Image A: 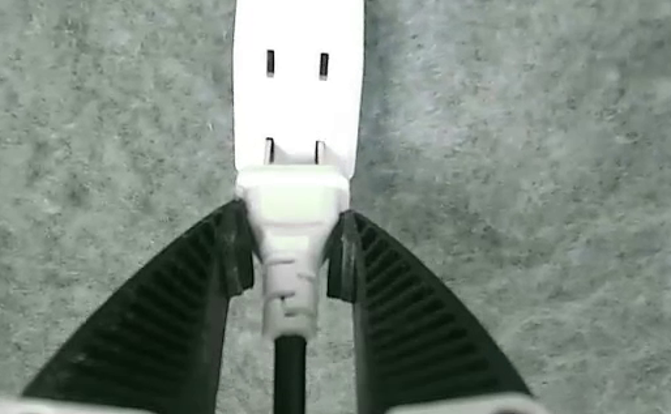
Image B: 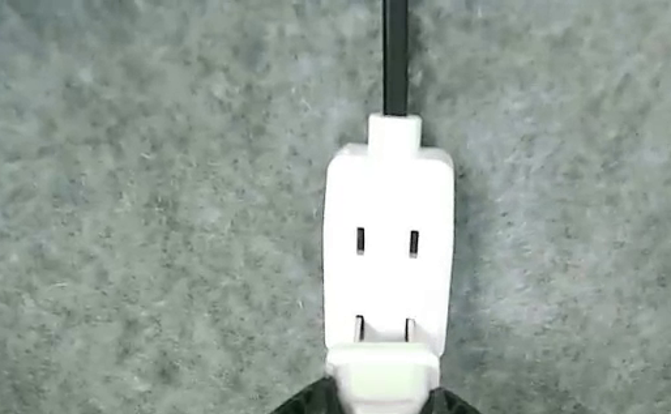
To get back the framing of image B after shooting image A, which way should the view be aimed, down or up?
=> up
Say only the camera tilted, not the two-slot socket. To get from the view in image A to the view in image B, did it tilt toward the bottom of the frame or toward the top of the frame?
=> toward the top of the frame
